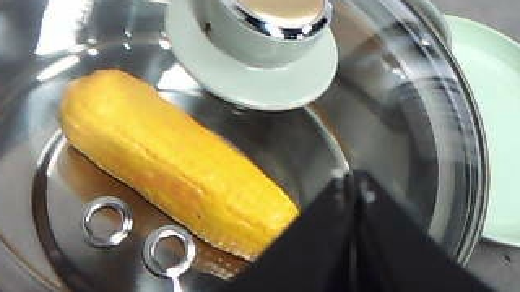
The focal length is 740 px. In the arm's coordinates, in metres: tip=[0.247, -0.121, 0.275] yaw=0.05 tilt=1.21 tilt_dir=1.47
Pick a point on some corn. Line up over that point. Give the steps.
Corn: pixel (179, 166)
Where the gripper would land: below the picture
Offset right in the picture ≈ -0.017 m
Offset up in the picture ≈ 0.129 m
Picture right, in the arm's axes = (cos(yaw), sin(yaw)) = (cos(0.05), sin(0.05)) = (0.999, 0.050)
Picture up, in the arm's axes = (-sin(yaw), cos(yaw)) = (-0.050, 0.999)
Move = offset right × picture right + offset up × picture up = -0.017 × (0.999, 0.050) + 0.129 × (-0.050, 0.999) = (-0.023, 0.128) m
New position = tip + move = (0.247, -0.121) + (-0.023, 0.128) = (0.224, 0.007) m
Length of the move = √((-0.023)² + 0.128²) = 0.130 m
Lined up already (within 0.02 m)? 0.130 ≥ 0.02, so no
